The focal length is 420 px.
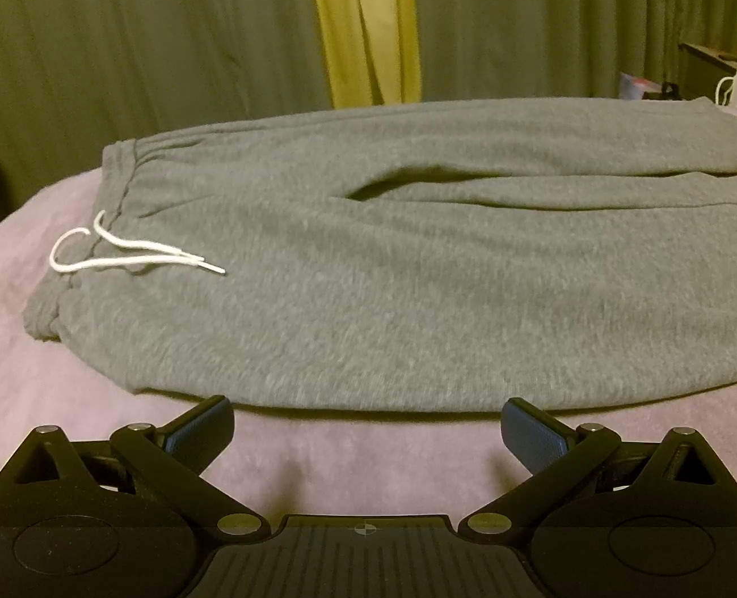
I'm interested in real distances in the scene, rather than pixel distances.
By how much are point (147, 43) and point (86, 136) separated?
1.253ft

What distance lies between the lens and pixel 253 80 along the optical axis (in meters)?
1.12

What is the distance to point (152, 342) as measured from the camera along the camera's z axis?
0.23 meters

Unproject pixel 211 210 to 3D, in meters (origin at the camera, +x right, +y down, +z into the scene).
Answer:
(-0.115, -0.065, 0.291)

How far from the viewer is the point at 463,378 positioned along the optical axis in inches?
7.48

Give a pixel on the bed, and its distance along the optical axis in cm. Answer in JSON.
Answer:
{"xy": [22, 406], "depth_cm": 22.6}

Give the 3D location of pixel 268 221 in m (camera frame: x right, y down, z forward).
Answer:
(-0.067, -0.052, 0.275)

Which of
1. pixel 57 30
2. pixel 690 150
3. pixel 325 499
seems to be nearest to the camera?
pixel 325 499

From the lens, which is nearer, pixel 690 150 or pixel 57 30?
pixel 690 150

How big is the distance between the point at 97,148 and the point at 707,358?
1.55 m

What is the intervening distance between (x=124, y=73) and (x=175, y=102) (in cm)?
20.5

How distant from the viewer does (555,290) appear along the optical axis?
215mm

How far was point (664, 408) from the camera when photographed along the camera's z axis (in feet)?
0.56

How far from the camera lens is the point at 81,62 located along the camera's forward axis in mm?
950

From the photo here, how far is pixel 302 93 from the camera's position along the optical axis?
1.16 m

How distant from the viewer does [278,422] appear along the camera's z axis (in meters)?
0.20

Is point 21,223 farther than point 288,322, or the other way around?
point 21,223

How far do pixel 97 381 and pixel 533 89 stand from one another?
1471mm

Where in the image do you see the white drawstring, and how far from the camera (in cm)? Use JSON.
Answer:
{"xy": [126, 261], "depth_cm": 28.3}

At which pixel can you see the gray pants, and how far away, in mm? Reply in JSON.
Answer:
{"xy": [420, 264], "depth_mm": 237}
